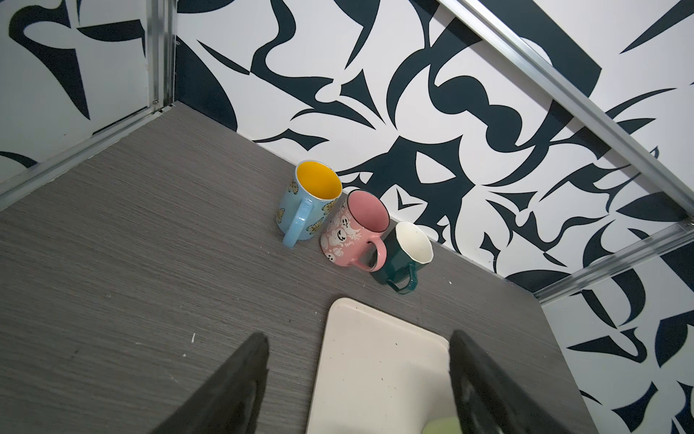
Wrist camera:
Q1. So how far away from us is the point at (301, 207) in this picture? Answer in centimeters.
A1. 36.2 cm

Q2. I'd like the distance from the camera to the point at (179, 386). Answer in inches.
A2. 10.3 in

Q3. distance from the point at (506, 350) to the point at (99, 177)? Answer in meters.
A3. 0.818 m

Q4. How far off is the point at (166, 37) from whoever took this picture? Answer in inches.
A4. 17.8 in

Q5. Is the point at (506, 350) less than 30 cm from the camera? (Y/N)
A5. N

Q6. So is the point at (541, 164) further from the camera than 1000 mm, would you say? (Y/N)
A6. N

